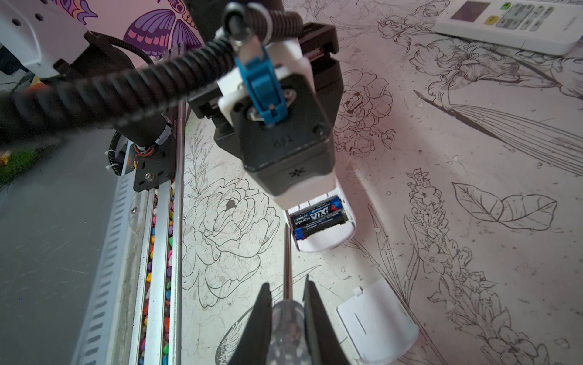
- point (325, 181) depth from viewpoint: 8.9 centimetres
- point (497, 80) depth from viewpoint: 21.9 centimetres
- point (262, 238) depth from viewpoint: 22.6 centimetres
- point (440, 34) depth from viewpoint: 27.4 centimetres
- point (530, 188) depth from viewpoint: 16.9 centimetres
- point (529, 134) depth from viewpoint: 18.7 centimetres
